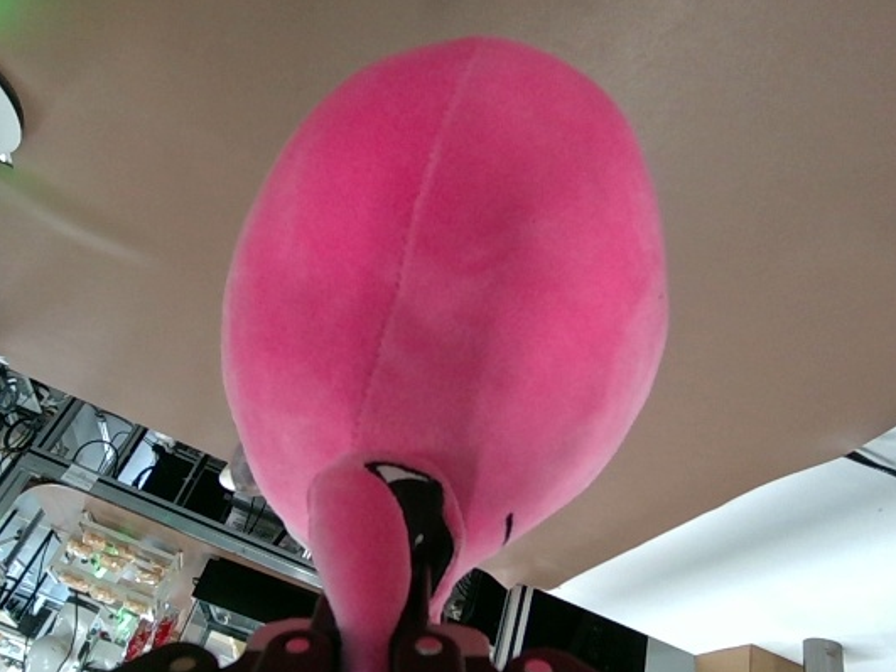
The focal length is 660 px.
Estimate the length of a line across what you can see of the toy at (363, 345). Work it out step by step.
Physical span ~ 13.1 cm
Endpoints: (236, 249), (570, 502)
Span in the image = sqrt((570 - 236)**2 + (502 - 249)**2) = 419 px
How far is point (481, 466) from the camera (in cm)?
17.5
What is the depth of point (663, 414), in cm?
75.5
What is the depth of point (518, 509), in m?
0.191
